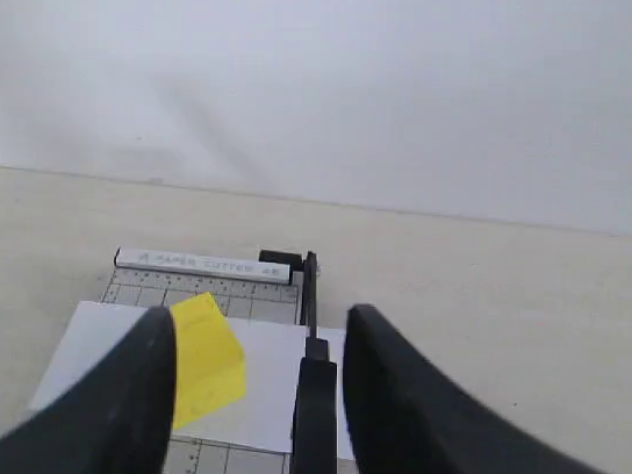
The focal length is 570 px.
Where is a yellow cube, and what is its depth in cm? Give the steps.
Position in the image: (212, 365)
Edges: (207, 293), (210, 412)
Size in pixels = √((210 − 207)² + (412 − 293)²) = 119 px
True size ≈ 8.6 cm
Depth = focal length × true size ÷ size in pixels = 570 × 8.6 ÷ 119 = 41.2 cm
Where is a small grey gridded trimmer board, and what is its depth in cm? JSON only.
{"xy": [201, 467], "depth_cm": 39.9}
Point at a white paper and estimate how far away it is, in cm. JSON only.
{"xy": [256, 421], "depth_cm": 42.3}
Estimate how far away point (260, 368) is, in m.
0.454
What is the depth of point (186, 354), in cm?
39.5
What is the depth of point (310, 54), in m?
0.521
